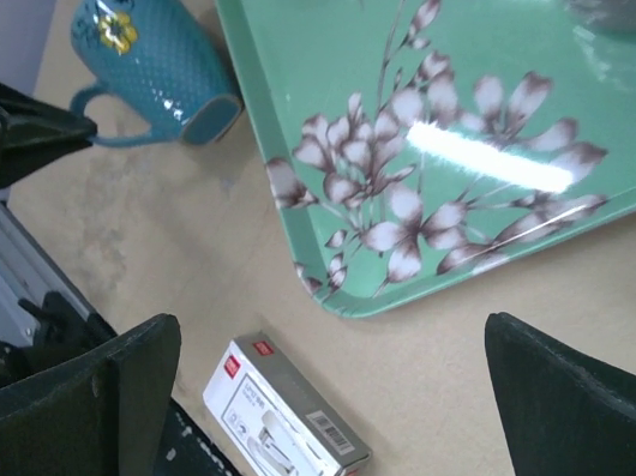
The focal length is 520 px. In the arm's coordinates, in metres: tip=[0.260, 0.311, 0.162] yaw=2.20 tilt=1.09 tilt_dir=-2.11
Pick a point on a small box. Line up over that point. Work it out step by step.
Small box: at (300, 446)
Spot straight below the gripper: (507, 311)
Offset right in the image ≈ -0.113 m
Offset up in the image ≈ -0.079 m
Image right, in the arm's axes = (cos(yaw), sin(yaw)) = (cos(2.20), sin(2.20)) = (-0.589, 0.808)
Image up, in the arm's axes = (-sin(yaw), cos(yaw)) = (-0.808, -0.589)
Move = offset right × image right + offset up × image up = -0.113 × (-0.589, 0.808) + (-0.079) × (-0.808, -0.589) = (0.130, -0.045) m
New position = tip + move = (0.260, 0.311) + (0.130, -0.045) = (0.390, 0.266) m
Length of the move = √(0.130² + (-0.045)²) = 0.138 m
Lined up before the move (within 0.02 m)? 0.138 ≥ 0.02, so no
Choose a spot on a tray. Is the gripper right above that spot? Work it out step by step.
Tray: at (471, 126)
Spot straight below the gripper: (507, 311)
Offset right in the image ≈ -0.014 m
Offset up in the image ≈ 0.098 m
Image right, in the arm's axes = (cos(yaw), sin(yaw)) = (cos(2.20), sin(2.20)) = (-0.589, 0.808)
Image up, in the arm's axes = (-sin(yaw), cos(yaw)) = (-0.808, -0.589)
Move = offset right × image right + offset up × image up = -0.014 × (-0.589, 0.808) + 0.098 × (-0.808, -0.589) = (-0.071, -0.069) m
New position = tip + move = (0.260, 0.311) + (-0.071, -0.069) = (0.189, 0.242) m
Length of the move = √((-0.071)² + (-0.069)²) = 0.099 m
Lined up (within 0.02 m)? 0.099 ≥ 0.02, so no
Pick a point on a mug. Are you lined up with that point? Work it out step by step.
Mug: at (142, 44)
Spot straight below the gripper: (507, 311)
Offset right in the image ≈ -0.196 m
Offset up in the image ≈ 0.167 m
Image right, in the arm's axes = (cos(yaw), sin(yaw)) = (cos(2.20), sin(2.20)) = (-0.589, 0.808)
Image up, in the arm's axes = (-sin(yaw), cos(yaw)) = (-0.808, -0.589)
Move = offset right × image right + offset up × image up = -0.196 × (-0.589, 0.808) + 0.167 × (-0.808, -0.589) = (-0.019, -0.257) m
New position = tip + move = (0.260, 0.311) + (-0.019, -0.257) = (0.241, 0.054) m
Length of the move = √((-0.019)² + (-0.257)²) = 0.258 m
Lined up (within 0.02 m)? 0.258 ≥ 0.02, so no
